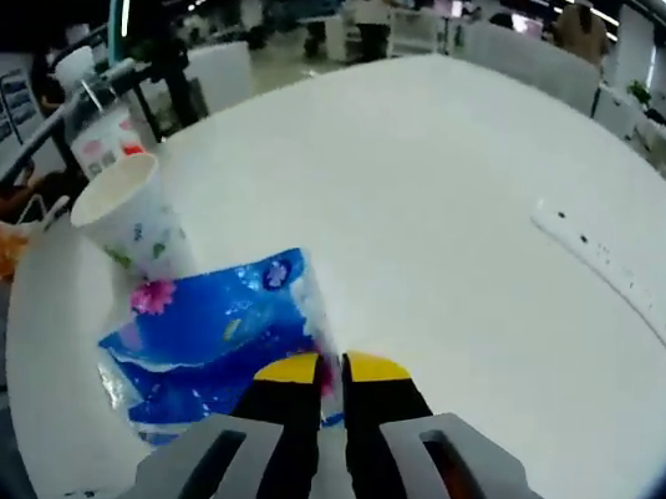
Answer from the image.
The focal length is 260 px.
Q: So how far away from us is the spot at <514, 268> in this picture in cm?
A: 15.7
Q: Looking at this photo, what's the depth of the spot at <361, 222> in cm?
A: 19.3
Q: Is the spot at <314, 14> nearer the camera than the spot at <239, 93>, or is it the reverse?
A: spot at <239, 93>
Q: Say the depth of the spot at <260, 298>. In cm, please.
A: 13.9
Q: I'd like the distance from the camera to the spot at <263, 357>. In cm, please.
A: 11.8
